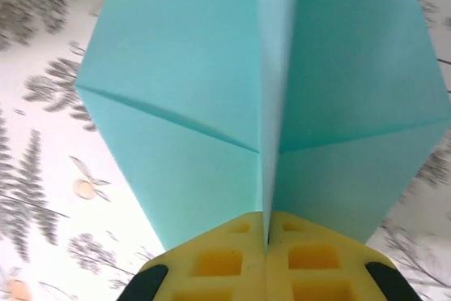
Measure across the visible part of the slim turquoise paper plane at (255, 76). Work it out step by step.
Physical size ≈ 9.7 cm
Opposite edges: (76, 82), (438, 70)
Size in pixels = √((438 - 76)² + (82 - 70)²) = 362 px
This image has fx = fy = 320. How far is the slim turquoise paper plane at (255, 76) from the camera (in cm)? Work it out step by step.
Distance from the camera = focal length · physical size / size in pixels = 320 · 9.7 / 362 = 8.6 cm
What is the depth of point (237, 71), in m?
0.085
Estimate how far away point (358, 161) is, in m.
0.088
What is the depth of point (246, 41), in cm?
8.4
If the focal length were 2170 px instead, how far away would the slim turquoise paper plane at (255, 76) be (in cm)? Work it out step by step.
Distance from the camera = focal length · physical size / size in pixels = 2170 · 9.7 / 362 = 58.1 cm
